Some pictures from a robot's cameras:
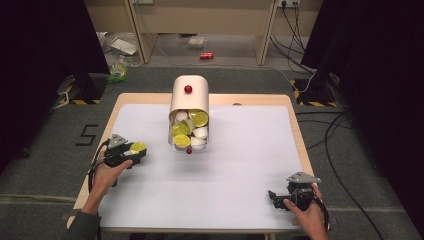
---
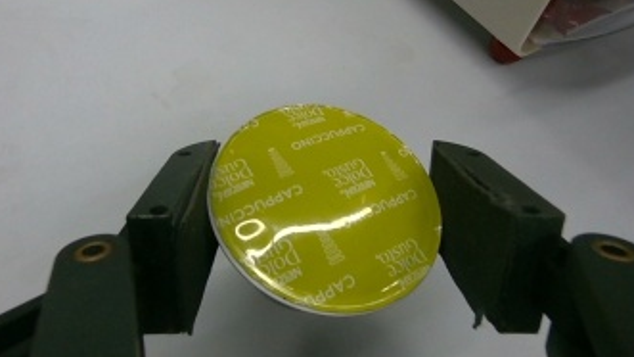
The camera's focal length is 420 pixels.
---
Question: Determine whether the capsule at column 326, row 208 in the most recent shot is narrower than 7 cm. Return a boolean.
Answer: True

